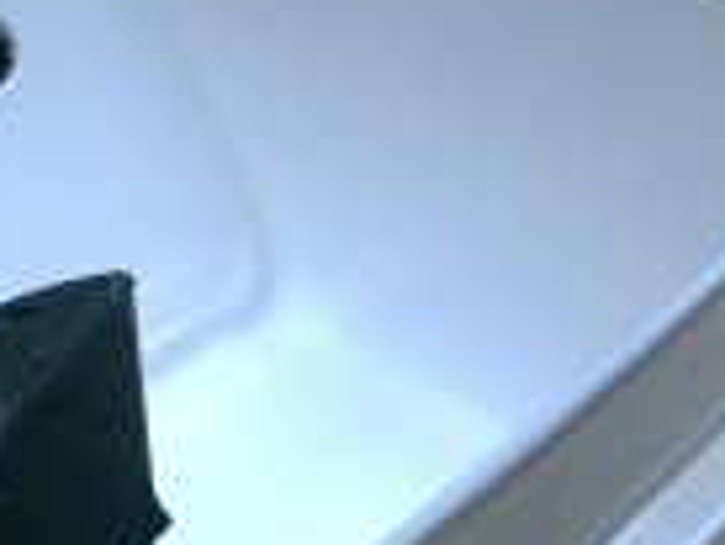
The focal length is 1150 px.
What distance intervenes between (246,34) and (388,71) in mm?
52

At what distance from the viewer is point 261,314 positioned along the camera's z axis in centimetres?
37.2

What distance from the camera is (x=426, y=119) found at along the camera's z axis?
0.308 meters

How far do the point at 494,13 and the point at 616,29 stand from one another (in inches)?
1.35

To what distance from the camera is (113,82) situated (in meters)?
0.357

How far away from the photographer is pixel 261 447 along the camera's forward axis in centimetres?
33.5

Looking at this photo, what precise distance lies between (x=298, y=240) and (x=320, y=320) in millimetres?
26

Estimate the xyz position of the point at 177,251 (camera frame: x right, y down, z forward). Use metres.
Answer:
(-0.057, -0.006, 0.369)

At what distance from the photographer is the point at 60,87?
350 millimetres

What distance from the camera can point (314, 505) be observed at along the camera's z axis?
31.6cm

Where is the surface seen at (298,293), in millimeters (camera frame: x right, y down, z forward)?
(-19, 7, 369)

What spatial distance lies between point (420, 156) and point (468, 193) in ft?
0.057

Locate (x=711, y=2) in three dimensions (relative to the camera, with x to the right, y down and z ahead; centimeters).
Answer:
(7.1, -5.4, 23.2)

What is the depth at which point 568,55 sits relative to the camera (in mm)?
266

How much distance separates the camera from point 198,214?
36.9cm

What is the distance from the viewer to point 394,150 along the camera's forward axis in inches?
12.60
